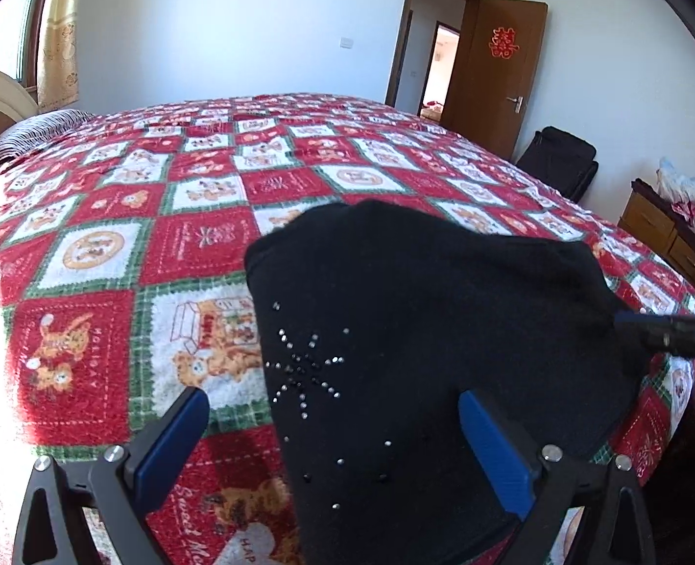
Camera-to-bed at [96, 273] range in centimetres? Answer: 14.6
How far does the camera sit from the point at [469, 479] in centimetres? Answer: 8.1
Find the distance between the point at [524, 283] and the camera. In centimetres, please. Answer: 14.3
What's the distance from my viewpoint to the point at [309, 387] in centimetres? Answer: 9.6
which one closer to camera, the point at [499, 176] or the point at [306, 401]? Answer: point at [306, 401]
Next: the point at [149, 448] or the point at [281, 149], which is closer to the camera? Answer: point at [149, 448]
